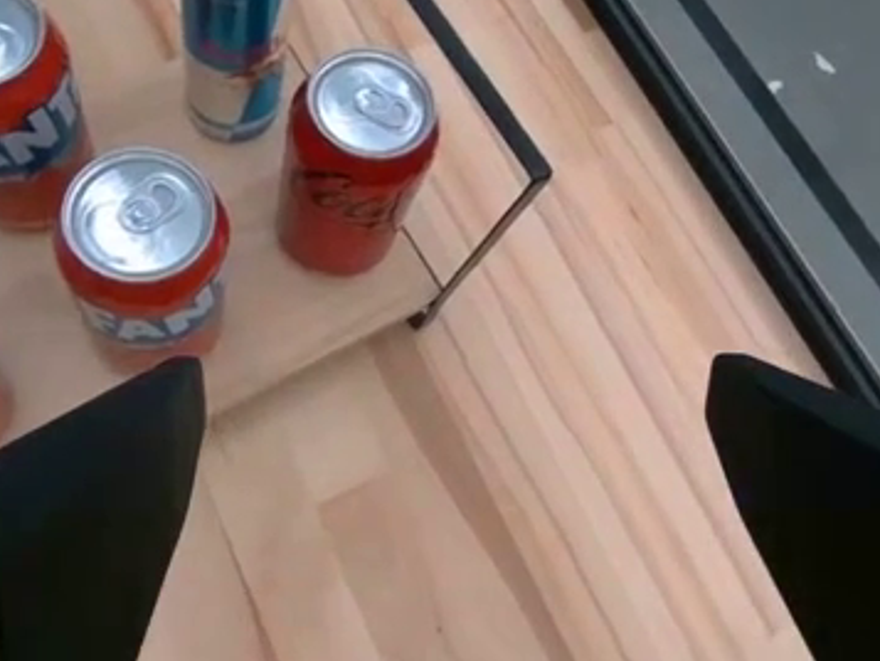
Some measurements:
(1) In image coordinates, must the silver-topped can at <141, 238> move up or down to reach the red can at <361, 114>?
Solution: up
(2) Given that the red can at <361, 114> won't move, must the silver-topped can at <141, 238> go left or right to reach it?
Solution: right
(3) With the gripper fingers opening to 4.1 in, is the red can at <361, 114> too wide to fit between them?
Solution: no
